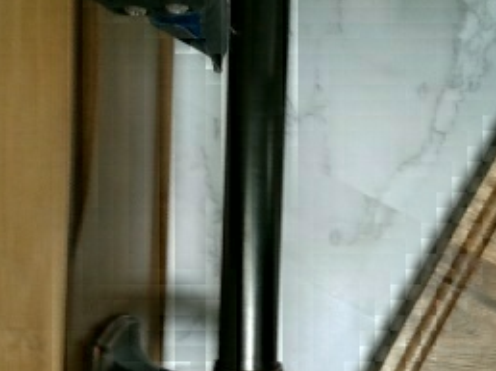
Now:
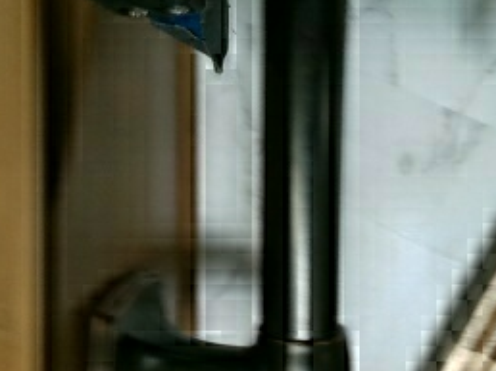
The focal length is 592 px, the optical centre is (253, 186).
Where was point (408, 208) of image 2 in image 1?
[337, 274]
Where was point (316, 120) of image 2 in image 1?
[267, 205]
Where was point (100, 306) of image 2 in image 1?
[99, 338]
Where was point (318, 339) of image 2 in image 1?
[260, 370]
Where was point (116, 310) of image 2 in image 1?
[108, 342]
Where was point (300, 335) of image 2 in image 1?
[249, 367]
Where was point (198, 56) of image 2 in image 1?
[174, 142]
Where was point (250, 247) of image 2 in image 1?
[207, 300]
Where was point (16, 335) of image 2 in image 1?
[45, 354]
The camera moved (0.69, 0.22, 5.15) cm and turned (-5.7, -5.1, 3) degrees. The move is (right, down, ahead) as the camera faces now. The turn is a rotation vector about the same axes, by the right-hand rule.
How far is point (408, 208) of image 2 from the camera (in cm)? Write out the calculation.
Same point in image 1: (337, 274)
Lens distortion: small
Without the rotation = (337, 274) rotated by (5.7, 5.1, -3) degrees = (394, 210)
Shift in x = 394 - 408 = -14 px
Pixels from centre = 394 - 253 = 141 px
Depth = (focal length · move right - pixels from centre · move ahead) / shift = (592 · 0.69 - 141 · 5.15) / (-14) = (408.48 - 726.15) / (-14) = -317.67 / (-14) = 22.7 cm
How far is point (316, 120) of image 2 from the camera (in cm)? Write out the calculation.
Same point in image 1: (267, 205)
Lens distortion: small
Without the rotation = (267, 205) rotated by (5.7, 5.1, -3) degrees = (320, 144)
Shift in y = 144 - 120 = 24 px
Pixels from centre = 144 - 186 = -42 px
Depth = (focal length · move down - pixels from centre · move ahead) / shift = (592 · 0.22 - (-42) · 5.15) / 24 = (130.24 - (-216.3)) / 24 = 346.54 / 24 = 14.4 cm
